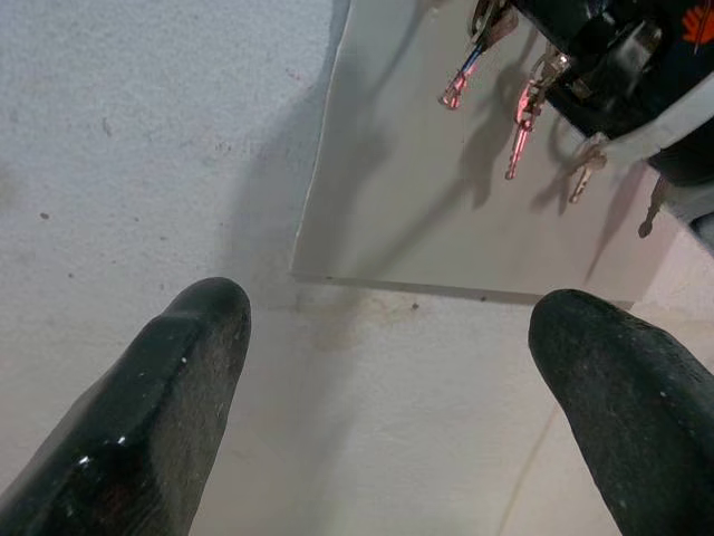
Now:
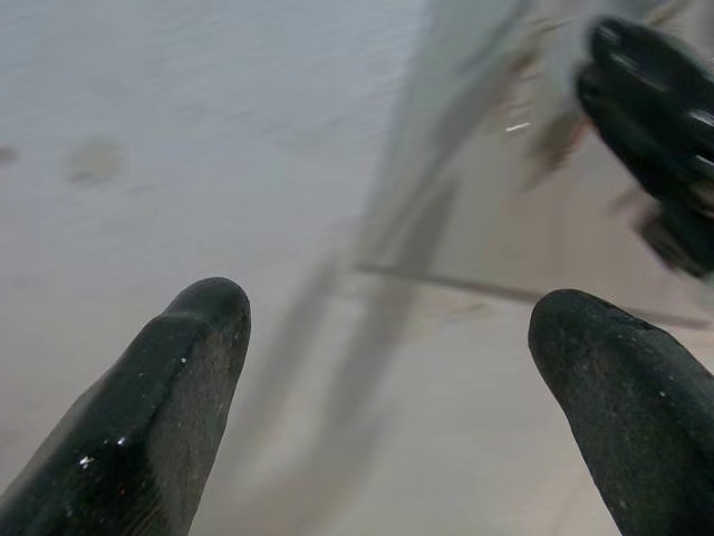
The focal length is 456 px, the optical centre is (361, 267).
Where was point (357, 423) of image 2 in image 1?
[306, 427]
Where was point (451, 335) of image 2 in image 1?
[392, 335]
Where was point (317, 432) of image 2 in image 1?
[266, 439]
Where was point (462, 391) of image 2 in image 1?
[407, 387]
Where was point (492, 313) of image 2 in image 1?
[431, 310]
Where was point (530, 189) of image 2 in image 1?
[458, 190]
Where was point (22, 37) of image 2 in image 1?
out of view
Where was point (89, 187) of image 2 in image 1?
out of view
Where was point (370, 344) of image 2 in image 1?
[313, 349]
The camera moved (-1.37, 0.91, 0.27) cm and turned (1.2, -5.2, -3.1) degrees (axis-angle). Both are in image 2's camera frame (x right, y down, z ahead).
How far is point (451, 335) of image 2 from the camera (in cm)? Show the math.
Same point in image 1: (392, 335)
Lens distortion: small
Without the rotation = (392, 335) rotated by (-1.2, 5.2, 3.1) degrees = (430, 348)
Shift in x = 430 - 451 = -21 px
Pixels from centre = 430 - 361 = 69 px
Depth = (focal length * move right - pixels from centre * move ahead) / shift = (456 * (-1.37) - 69 * 0.27) / (-21) = (-624.72 - 18.63) / (-21) = -643.35 / (-21) = 30.6 cm
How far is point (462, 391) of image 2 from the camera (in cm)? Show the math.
Same point in image 1: (407, 387)
Lens distortion: small
Without the rotation = (407, 387) rotated by (-1.2, 5.2, 3.1) degrees = (443, 402)
Shift in x = 443 - 462 = -19 px
Pixels from centre = 443 - 361 = 82 px
Depth = (focal length * move right - pixels from centre * move ahead) / shift = (456 * (-1.37) - 82 * 0.27) / (-19) = (-624.72 - 22.14) / (-19) = -646.86 / (-19) = 34.0 cm
